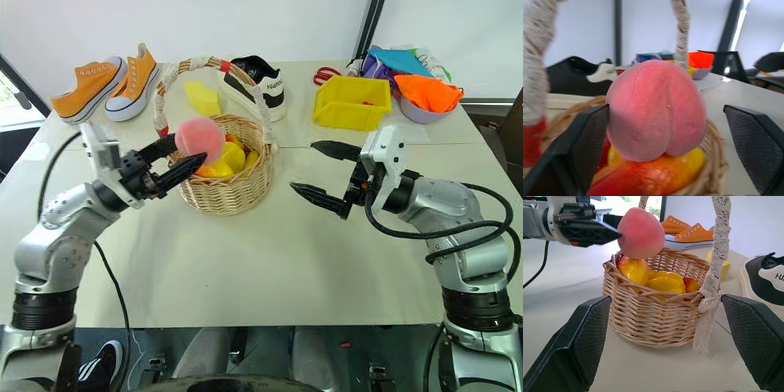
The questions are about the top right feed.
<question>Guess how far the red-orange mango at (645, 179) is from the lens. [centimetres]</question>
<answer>11</answer>
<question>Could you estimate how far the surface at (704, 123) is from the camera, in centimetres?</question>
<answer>11</answer>
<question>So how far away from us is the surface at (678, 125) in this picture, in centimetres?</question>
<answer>10</answer>
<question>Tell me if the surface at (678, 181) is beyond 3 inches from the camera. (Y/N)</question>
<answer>Y</answer>
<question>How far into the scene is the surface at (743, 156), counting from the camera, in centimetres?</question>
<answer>8</answer>
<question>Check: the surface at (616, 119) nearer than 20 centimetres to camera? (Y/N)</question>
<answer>Y</answer>
